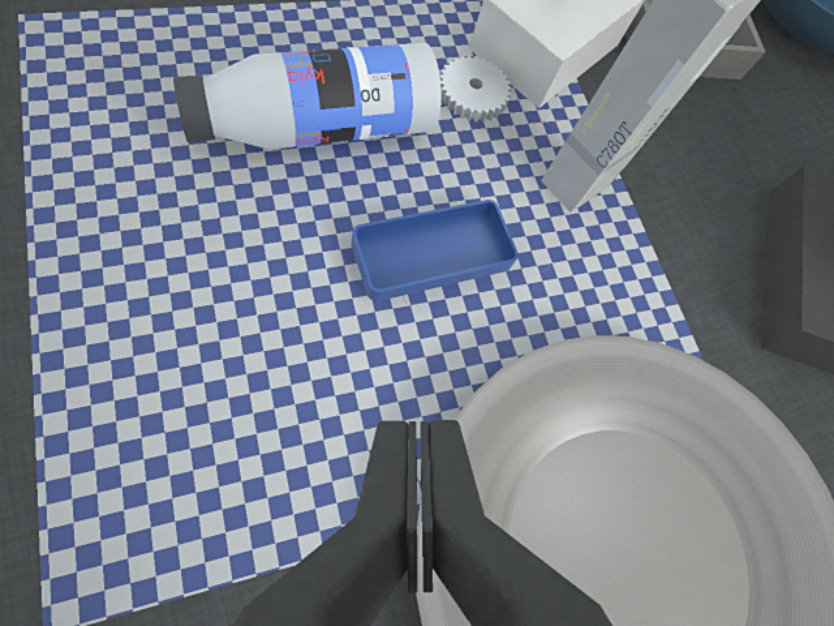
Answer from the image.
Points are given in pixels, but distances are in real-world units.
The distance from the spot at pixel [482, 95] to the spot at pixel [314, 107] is 10.9cm.
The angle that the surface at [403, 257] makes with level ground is 0°.
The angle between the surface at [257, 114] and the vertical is 33°.
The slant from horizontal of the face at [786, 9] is 58°.
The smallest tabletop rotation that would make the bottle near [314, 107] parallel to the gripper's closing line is 15°.
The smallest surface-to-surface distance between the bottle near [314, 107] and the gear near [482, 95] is 1.6cm.
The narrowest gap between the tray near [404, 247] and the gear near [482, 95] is 6.0cm.
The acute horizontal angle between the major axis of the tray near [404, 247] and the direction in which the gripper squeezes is 18°.
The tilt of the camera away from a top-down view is 25°.
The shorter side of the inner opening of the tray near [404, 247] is 3.4cm.
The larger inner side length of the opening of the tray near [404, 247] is 7.6cm.
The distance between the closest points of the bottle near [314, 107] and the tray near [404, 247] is 4.5cm.
